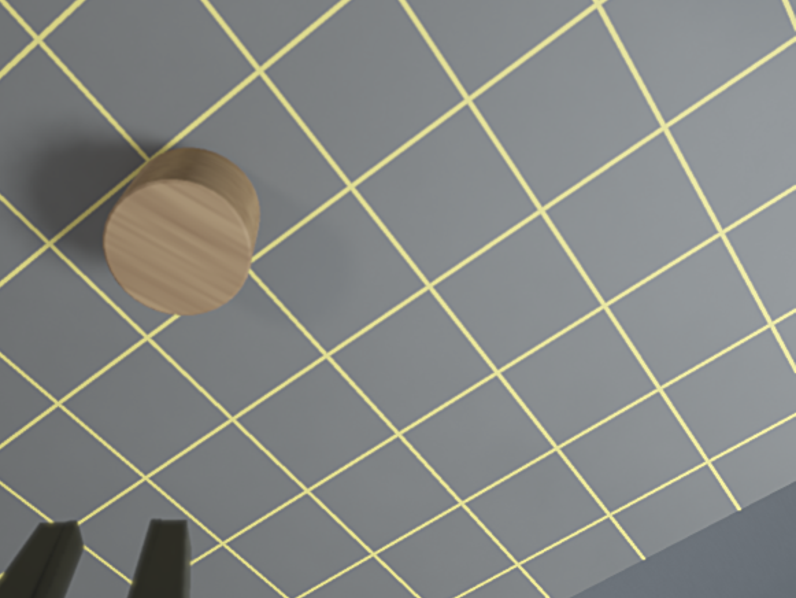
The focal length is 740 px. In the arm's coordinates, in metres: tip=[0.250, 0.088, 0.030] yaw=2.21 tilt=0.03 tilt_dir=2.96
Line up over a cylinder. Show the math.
Cylinder: pixel (184, 232)
Spot straight below the gripper: (195, 297)
Offset right in the image ≈ -0.001 m
Offset up in the image ≈ 0.018 m
Image right, in the arm's axes = (cos(yaw), sin(yaw)) = (cos(2.21), sin(2.21)) = (-0.597, 0.803)
Image up, in the arm's axes = (-sin(yaw), cos(yaw)) = (-0.803, -0.597)
Move = offset right · image right + offset up · image up = -0.001 · (-0.597, 0.803) + 0.018 · (-0.803, -0.597) = (-0.014, -0.012) m
Goal = tip + move = (0.250, 0.088) + (-0.014, -0.012) = (0.236, 0.076) m
Distance to move = √((-0.014)² + (-0.012)²) = 0.018 m
Lined up already (within 0.02 m)? 0.018 < 0.02, so yes
